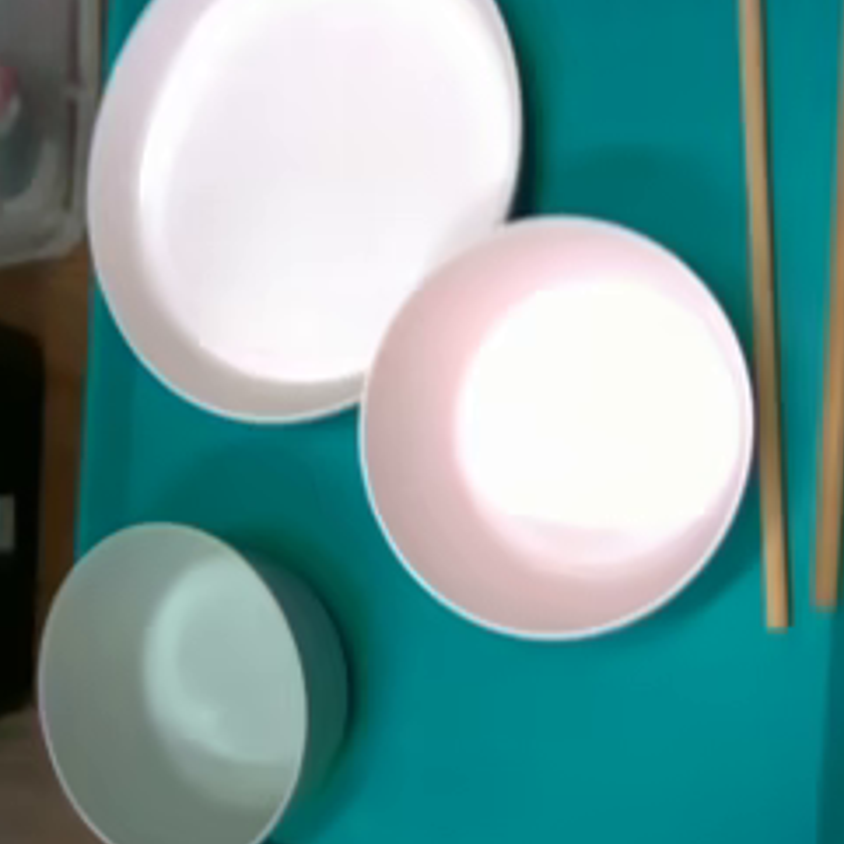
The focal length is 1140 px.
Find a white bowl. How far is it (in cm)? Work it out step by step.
Pixel: (194, 663)
Endpoints: (69, 579), (290, 799)
Size in the image = √((290 − 69)² + (799 − 579)²) = 312 px
Real size ≈ 11.3 cm
Depth = focal length × real size / size in the image = 1140 × 11.3 / 312 = 41.3 cm
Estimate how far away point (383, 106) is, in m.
0.400
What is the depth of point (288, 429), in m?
0.423
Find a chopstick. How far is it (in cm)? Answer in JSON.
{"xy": [768, 537], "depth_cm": 33.1}
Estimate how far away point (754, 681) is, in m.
0.339
